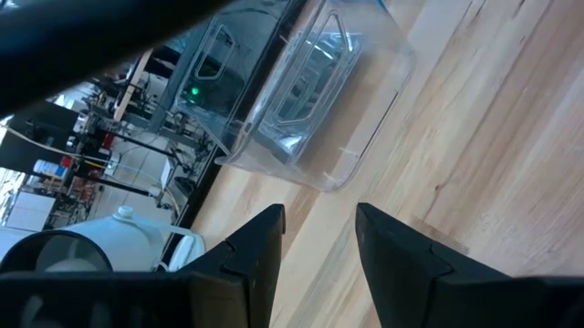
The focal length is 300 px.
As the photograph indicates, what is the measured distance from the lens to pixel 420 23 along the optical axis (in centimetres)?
26.3

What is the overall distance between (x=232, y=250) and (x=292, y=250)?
23.1 centimetres

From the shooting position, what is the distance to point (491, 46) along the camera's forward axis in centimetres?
20.5

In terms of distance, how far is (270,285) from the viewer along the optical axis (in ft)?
0.273

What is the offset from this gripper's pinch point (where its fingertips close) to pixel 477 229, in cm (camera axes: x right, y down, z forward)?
(9.9, 1.8, 6.4)

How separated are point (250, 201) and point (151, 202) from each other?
10.968 ft

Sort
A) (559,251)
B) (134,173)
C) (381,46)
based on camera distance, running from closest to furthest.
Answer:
1. (559,251)
2. (381,46)
3. (134,173)

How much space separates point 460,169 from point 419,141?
4.0cm

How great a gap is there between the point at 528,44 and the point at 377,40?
0.458 feet

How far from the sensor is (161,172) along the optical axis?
333.6 centimetres

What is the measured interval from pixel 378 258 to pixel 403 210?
0.143 meters

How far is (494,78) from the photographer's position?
0.196m

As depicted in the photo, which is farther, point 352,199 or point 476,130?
point 352,199

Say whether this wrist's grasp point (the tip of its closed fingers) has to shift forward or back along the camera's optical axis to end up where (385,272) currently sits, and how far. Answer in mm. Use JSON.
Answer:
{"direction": "back", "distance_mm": 31}

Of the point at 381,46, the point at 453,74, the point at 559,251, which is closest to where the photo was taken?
the point at 559,251

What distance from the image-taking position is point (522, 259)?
6.04 inches

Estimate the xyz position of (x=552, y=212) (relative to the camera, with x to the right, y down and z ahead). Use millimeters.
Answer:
(133, 24, 150)

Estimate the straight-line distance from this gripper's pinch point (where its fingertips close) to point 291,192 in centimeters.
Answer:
21.4

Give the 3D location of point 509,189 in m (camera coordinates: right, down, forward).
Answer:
(0.124, 0.013, 0.168)

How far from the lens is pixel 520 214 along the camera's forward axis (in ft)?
0.527

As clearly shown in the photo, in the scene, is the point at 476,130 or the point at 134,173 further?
the point at 134,173

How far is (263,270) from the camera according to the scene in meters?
0.073

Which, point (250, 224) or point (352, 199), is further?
point (352, 199)

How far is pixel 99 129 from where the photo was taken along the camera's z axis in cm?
275.8

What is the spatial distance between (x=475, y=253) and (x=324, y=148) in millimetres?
168

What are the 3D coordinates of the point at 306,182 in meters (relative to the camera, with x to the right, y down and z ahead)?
(0.012, 0.016, 0.306)

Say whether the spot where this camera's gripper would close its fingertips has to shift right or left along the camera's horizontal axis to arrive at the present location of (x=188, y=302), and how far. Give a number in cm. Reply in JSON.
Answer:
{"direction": "left", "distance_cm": 2.3}
